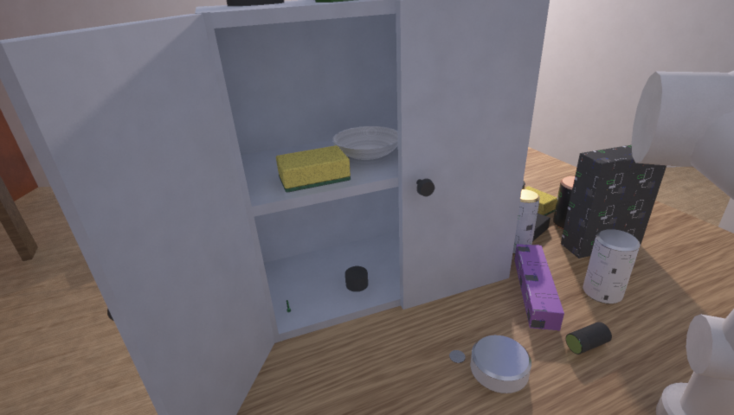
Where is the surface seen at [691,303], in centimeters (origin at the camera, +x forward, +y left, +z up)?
(73.1, -57.7, -17.0)

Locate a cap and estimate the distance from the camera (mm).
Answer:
[357,278], 767 mm

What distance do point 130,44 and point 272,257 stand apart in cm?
57.4

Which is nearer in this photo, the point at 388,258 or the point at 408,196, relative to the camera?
the point at 408,196

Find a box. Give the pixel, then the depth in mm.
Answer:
(609,197), 800 mm

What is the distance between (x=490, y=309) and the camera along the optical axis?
0.74 meters

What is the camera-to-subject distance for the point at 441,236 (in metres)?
0.70

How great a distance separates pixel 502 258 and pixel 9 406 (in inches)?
81.62

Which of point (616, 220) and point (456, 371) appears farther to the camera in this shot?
point (616, 220)

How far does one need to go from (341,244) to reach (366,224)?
0.07 m

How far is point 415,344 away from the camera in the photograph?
0.68 meters

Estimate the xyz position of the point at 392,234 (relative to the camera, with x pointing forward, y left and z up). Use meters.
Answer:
(0.946, -0.059, -0.063)

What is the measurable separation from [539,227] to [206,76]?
75.4 centimetres

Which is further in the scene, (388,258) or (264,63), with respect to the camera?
(388,258)

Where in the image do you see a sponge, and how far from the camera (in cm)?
[312,168], 60.3 cm

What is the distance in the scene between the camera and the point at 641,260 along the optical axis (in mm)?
843

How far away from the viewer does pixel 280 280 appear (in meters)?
0.82

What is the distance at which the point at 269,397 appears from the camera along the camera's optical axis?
60.7cm

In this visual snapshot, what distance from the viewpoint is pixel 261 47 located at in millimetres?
688

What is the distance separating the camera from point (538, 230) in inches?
36.33
